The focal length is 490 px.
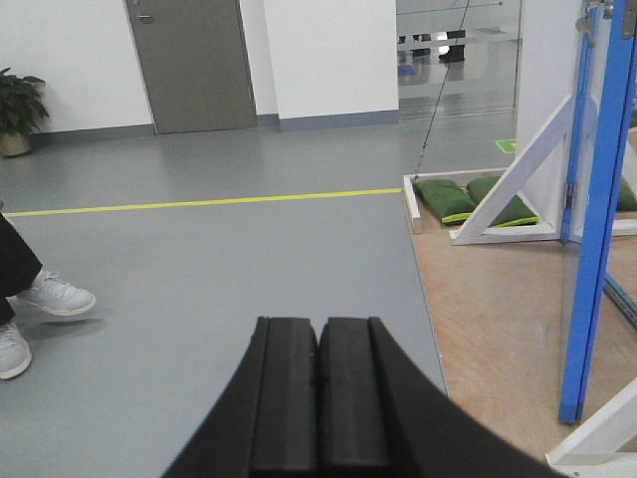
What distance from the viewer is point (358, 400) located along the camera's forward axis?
0.303ft

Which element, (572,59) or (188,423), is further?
(572,59)

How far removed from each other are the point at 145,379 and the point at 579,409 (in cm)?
115.5

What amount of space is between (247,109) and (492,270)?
9.641 ft

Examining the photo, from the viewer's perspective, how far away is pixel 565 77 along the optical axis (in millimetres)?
1735

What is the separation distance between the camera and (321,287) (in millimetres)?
1821

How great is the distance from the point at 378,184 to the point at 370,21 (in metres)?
1.532

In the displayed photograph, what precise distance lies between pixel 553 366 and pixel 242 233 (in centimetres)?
144.8

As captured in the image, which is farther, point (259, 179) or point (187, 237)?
point (259, 179)

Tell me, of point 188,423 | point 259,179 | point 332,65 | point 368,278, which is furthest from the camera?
point 332,65

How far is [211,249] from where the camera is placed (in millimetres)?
2203

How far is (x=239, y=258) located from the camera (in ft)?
6.882

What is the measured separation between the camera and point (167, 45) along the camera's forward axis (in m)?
4.028

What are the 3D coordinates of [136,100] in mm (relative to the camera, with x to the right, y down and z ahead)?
(-1567, -1056, 4238)

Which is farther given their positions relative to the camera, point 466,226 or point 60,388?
point 466,226

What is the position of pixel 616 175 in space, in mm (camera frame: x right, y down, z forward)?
(516, -82, 858)

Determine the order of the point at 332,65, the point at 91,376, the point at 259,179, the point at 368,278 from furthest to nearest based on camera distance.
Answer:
the point at 332,65
the point at 259,179
the point at 368,278
the point at 91,376

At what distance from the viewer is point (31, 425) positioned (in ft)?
4.413

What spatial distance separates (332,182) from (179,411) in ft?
5.604

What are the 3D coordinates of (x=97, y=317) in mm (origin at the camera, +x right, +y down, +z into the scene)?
(-811, 346, 1802)

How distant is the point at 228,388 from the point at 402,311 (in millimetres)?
1590

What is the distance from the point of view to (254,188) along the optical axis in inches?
112.61

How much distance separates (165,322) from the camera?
172.3 cm
